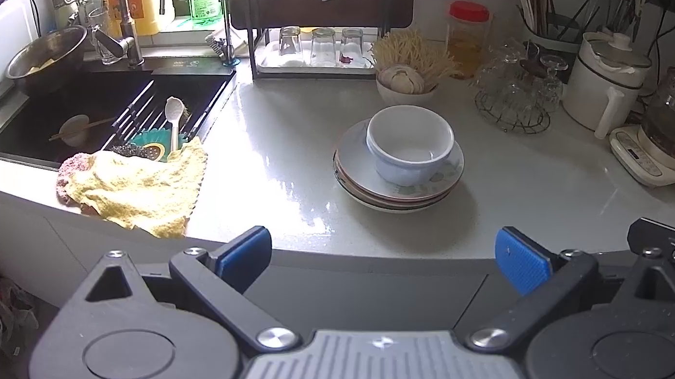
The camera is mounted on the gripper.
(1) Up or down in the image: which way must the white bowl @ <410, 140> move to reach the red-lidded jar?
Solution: up
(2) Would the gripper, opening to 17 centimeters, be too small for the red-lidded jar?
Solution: no
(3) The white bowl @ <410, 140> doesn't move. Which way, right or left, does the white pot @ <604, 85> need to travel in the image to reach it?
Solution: left
